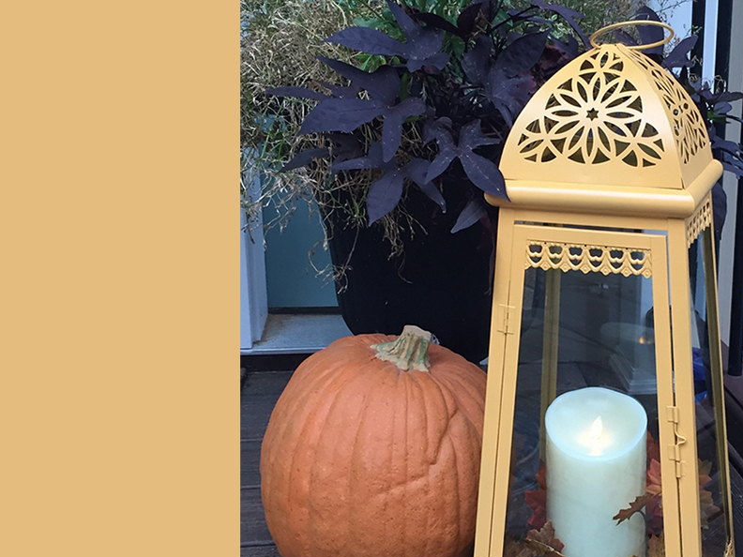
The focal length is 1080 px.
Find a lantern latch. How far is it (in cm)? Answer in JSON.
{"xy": [677, 441], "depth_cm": 88.9}
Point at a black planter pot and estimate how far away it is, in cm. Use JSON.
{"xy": [418, 278], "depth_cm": 118.7}
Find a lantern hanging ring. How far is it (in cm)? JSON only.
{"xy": [635, 23], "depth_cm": 89.0}
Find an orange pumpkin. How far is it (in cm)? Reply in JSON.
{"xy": [375, 466], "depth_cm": 95.8}
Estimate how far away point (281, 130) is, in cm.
109.0
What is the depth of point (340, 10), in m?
1.058
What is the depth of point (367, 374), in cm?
98.9
